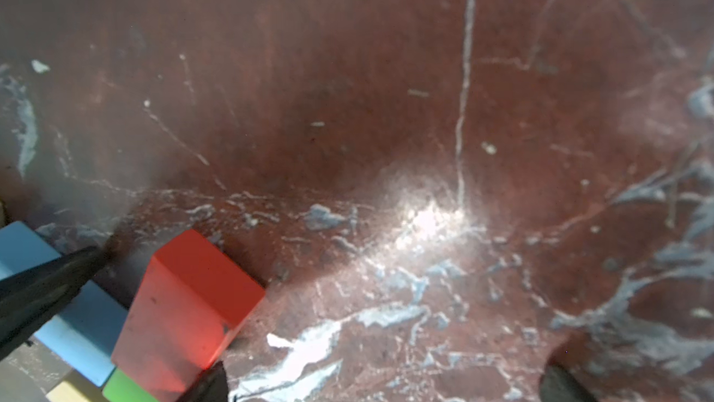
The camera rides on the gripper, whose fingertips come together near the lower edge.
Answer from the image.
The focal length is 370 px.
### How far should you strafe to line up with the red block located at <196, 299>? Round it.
Should be 0.05 m to the left.

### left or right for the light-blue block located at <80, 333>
The answer is left.

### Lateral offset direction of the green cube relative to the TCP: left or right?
The answer is left.

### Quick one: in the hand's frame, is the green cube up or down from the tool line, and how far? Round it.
About 0.04 m down.

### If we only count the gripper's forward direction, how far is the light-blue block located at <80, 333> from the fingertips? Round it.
Roughly 0.03 m ahead of the tips.

